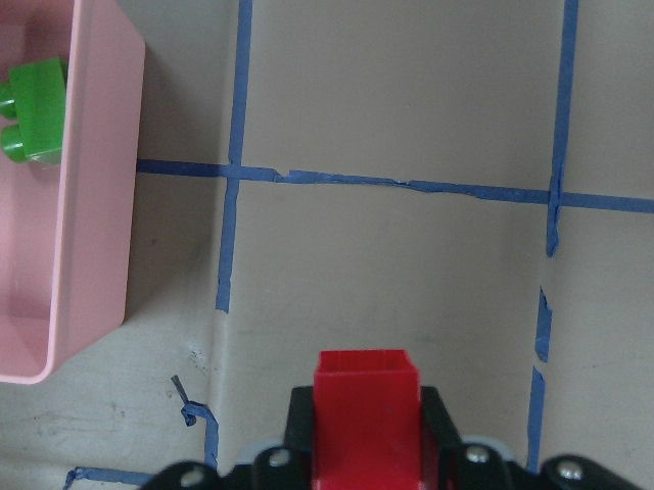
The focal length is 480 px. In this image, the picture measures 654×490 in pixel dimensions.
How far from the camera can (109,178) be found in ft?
1.01

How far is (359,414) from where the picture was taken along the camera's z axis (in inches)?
5.43

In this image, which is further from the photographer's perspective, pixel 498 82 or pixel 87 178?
pixel 498 82

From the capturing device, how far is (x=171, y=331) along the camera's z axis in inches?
14.13

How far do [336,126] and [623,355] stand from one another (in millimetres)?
269

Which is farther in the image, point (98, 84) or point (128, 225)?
point (128, 225)

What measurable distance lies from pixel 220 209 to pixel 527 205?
0.23 meters

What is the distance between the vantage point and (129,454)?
14.31 inches

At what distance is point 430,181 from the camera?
0.35 meters

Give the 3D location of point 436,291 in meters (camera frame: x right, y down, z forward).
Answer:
(0.079, 0.034, 0.350)

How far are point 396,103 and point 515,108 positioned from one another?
85mm

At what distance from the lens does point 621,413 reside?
1.138 ft

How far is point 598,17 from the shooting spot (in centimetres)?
34.0

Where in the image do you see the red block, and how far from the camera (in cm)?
(366, 414), 13.8 cm

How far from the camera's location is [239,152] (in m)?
0.35

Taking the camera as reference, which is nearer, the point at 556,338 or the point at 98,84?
the point at 98,84

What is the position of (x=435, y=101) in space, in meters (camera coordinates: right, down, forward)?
(0.078, -0.105, 0.346)

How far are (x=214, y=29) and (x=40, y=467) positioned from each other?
1.185ft
